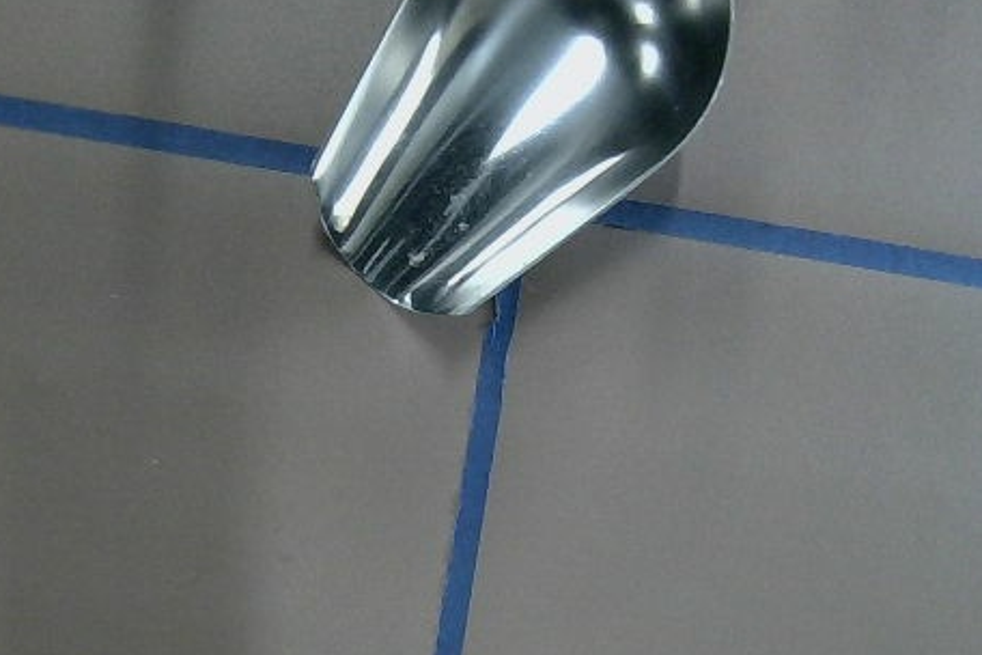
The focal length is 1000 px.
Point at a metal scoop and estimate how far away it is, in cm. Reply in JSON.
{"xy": [532, 82], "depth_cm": 32.0}
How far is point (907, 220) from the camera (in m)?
0.354
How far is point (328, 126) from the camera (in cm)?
34.2
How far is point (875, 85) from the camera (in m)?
0.349
